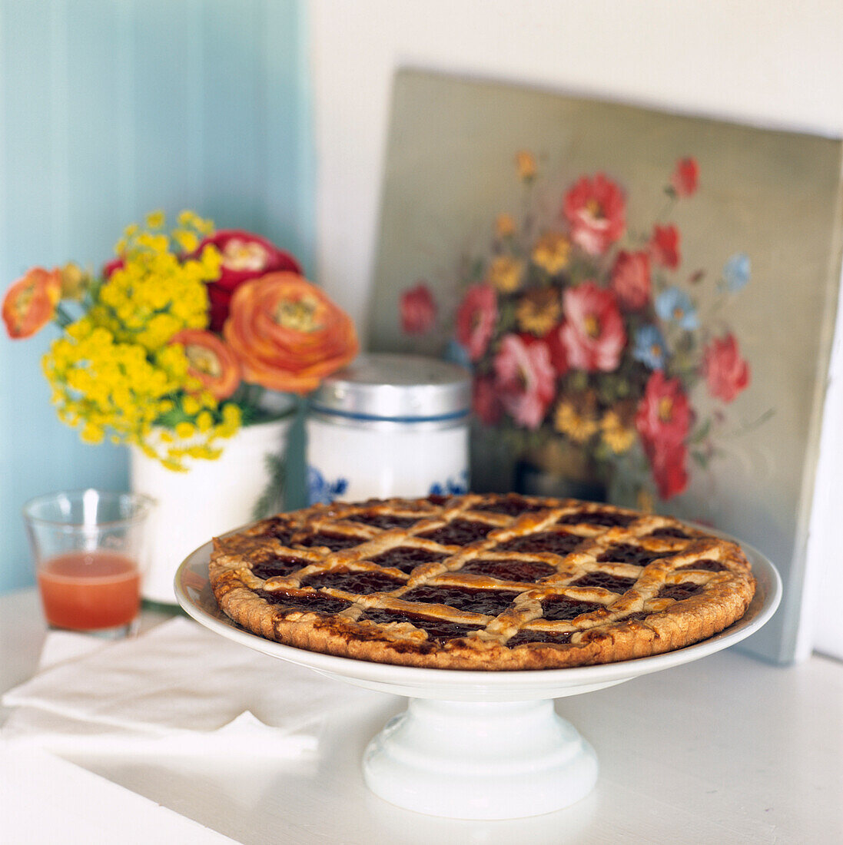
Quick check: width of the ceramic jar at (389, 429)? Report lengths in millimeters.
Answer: 113 mm
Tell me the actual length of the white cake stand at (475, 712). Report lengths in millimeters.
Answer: 298 mm
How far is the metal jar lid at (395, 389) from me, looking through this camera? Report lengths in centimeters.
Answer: 100.6 cm
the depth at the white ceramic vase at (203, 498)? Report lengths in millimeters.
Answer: 1014 mm
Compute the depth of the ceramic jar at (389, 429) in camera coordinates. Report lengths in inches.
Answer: 39.8 in
